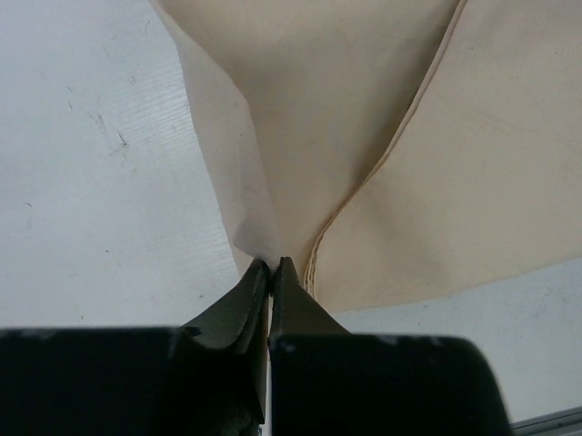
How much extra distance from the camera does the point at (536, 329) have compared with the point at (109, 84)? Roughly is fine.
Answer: 4 in
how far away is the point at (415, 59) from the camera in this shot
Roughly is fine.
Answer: 10 in
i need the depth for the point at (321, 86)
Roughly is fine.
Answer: 10 in
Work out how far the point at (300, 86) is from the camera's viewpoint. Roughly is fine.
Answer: 10 in
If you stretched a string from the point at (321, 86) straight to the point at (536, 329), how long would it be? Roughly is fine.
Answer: 13 in
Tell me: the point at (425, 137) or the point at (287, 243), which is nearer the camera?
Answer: The point at (425, 137)
